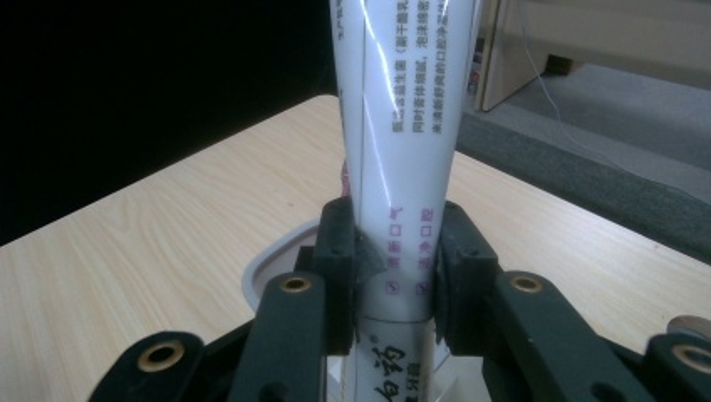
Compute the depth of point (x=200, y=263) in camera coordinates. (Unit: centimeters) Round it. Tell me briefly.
In camera coordinates, point (x=200, y=263) has a depth of 36 cm.
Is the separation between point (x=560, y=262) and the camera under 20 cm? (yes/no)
No
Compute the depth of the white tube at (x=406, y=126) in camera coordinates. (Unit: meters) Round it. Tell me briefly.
The z-distance from the camera to the white tube at (x=406, y=126) is 0.08 m.
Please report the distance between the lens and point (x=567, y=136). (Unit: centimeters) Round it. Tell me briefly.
In camera coordinates, point (x=567, y=136) has a depth of 156 cm.
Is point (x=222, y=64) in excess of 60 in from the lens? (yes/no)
No
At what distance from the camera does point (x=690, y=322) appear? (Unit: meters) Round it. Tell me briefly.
The estimated depth of point (x=690, y=322) from the camera is 0.29 m.
